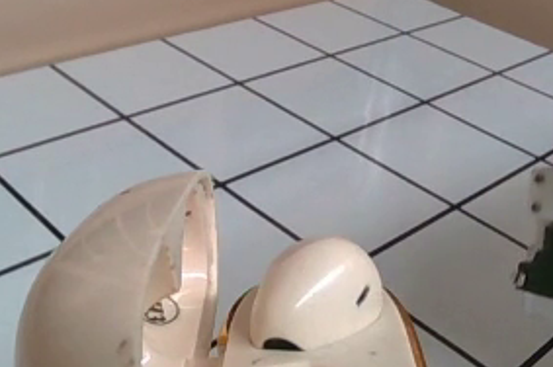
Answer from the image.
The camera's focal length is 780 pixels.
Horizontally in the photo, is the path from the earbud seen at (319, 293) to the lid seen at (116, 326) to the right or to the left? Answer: left
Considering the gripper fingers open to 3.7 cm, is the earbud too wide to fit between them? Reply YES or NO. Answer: NO
